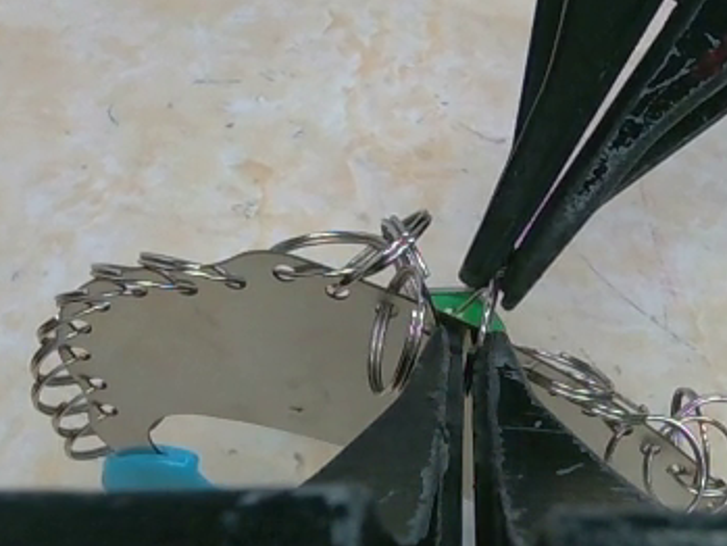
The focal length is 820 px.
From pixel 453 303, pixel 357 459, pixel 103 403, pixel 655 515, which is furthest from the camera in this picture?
pixel 103 403

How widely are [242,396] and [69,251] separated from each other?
8.26 inches

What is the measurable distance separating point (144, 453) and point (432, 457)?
4.62 inches

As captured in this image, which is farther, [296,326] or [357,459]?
[296,326]

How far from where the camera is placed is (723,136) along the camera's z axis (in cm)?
40.3

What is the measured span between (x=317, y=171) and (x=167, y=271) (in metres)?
0.240

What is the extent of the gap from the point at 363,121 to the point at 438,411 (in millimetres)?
322

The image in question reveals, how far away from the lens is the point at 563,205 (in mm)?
134

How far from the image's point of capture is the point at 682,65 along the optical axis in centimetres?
11.9

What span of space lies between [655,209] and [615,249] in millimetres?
35

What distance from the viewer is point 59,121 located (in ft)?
1.355

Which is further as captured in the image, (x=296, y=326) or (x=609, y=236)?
(x=609, y=236)

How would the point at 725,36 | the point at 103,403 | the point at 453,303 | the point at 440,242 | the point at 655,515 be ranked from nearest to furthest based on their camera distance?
the point at 655,515
the point at 725,36
the point at 453,303
the point at 103,403
the point at 440,242

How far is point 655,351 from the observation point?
31.1cm

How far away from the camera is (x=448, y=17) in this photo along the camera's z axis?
48.1 centimetres

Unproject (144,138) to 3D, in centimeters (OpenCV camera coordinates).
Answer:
(-10.4, -6.5, 40.4)

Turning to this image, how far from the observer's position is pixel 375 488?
0.081 meters

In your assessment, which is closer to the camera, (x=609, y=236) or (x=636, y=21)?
(x=636, y=21)

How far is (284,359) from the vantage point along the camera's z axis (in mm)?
159

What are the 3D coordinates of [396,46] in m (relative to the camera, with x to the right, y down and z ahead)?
(0.019, -0.128, 0.459)

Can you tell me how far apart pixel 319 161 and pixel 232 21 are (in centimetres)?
13.7

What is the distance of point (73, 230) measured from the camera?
1.186ft

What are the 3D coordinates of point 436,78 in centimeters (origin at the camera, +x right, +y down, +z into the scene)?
(4.0, -10.6, 43.9)
